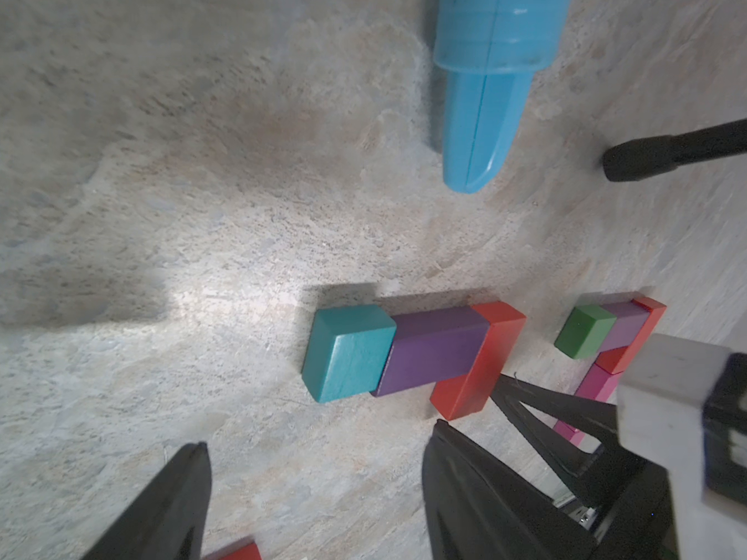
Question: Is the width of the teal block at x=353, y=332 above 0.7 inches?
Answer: Yes

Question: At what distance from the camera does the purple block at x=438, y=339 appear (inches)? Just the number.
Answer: 6.2

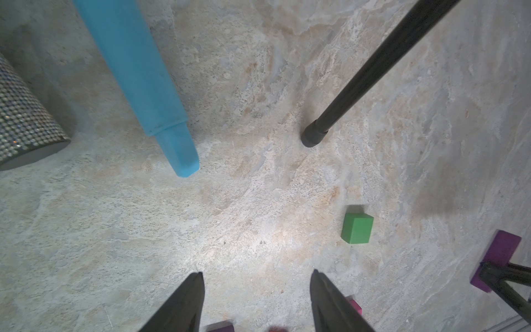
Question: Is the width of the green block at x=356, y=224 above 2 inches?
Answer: No

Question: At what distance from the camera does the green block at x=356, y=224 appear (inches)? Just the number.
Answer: 8.2

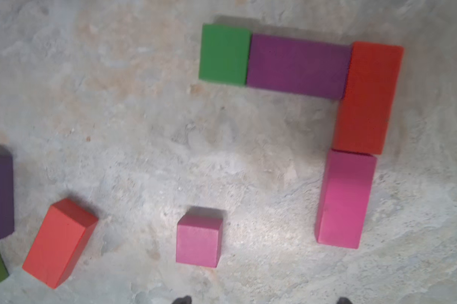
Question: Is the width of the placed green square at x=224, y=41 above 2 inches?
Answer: No

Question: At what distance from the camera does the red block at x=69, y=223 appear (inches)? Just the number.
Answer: 7.3

